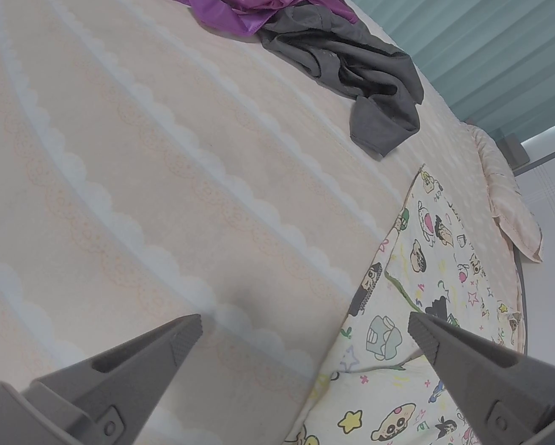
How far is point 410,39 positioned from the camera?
88.8cm

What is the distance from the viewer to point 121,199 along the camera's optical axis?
124mm

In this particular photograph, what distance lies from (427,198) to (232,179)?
30.6 cm

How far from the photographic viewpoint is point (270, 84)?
0.721ft

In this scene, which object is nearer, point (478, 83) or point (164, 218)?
point (164, 218)

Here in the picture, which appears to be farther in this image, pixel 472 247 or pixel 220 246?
pixel 472 247

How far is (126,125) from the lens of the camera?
13.7cm

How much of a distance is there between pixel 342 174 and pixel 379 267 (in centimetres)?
10.6

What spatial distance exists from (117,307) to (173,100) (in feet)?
0.518

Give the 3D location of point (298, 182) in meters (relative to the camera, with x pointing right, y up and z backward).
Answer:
(0.019, 0.036, -0.195)

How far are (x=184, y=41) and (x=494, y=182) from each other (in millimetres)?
969

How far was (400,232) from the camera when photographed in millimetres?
232

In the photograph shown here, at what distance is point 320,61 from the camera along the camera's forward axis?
9.49 inches

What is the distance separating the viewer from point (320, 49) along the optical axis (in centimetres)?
24.1

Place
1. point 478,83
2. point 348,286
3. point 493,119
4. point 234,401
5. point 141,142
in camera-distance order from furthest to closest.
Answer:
1. point 493,119
2. point 478,83
3. point 348,286
4. point 141,142
5. point 234,401

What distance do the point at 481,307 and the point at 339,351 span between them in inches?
13.77

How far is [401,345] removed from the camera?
0.184 m

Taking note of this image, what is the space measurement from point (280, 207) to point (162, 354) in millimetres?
132

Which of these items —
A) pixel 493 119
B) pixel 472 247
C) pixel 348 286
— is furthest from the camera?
pixel 493 119

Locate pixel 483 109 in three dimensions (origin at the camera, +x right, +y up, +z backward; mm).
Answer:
(1317, 729, -933)

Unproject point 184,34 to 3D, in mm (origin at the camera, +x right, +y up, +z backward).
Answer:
(-111, 206, -188)

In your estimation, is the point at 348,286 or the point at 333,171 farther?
the point at 333,171

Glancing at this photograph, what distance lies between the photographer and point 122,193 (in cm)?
12.6
